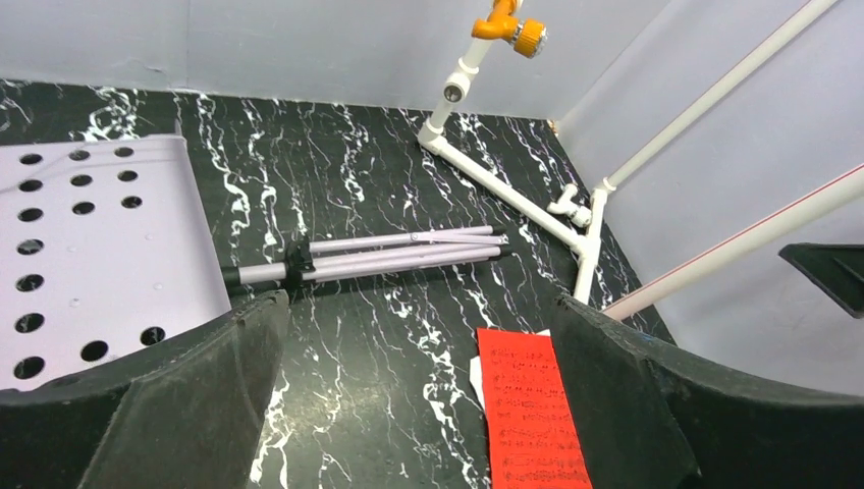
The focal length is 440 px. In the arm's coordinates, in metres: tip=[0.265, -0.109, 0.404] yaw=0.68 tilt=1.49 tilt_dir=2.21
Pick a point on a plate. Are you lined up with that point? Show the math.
Plate: pixel (93, 265)
Spot straight below the gripper: (251, 463)
Error right in the image ≈ -0.185 m
Error up in the image ≈ 0.150 m
Image right, in the arm's axes = (cos(yaw), sin(yaw)) = (cos(0.68), sin(0.68)) = (0.778, 0.629)
Image up, in the arm's axes = (-sin(yaw), cos(yaw)) = (-0.629, 0.778)
Move = error right · image right + error up · image up = -0.185 · (0.778, 0.629) + 0.150 · (-0.629, 0.778) = (-0.238, 0.000) m
Goal = tip + move = (0.265, -0.109) + (-0.238, 0.000) = (0.027, -0.109) m
Distance to move = √((-0.238)² + 0.000²) = 0.238 m
Lined up (within 0.02 m)? 0.238 ≥ 0.02, so no
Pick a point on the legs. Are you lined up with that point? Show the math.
Legs: pixel (387, 254)
Spot straight below the gripper: (251, 463)
Error right in the image ≈ 0.111 m
Error up in the image ≈ 0.251 m
Image right, in the arm's axes = (cos(yaw), sin(yaw)) = (cos(0.68), sin(0.68)) = (0.778, 0.629)
Image up, in the arm's axes = (-sin(yaw), cos(yaw)) = (-0.629, 0.778)
Move = error right · image right + error up · image up = 0.111 · (0.778, 0.629) + 0.251 · (-0.629, 0.778) = (-0.072, 0.265) m
Goal = tip + move = (0.265, -0.109) + (-0.072, 0.265) = (0.193, 0.156) m
Distance to move = √((-0.072)² + 0.265²) = 0.275 m
Lined up (within 0.02 m)? 0.275 ≥ 0.02, so no
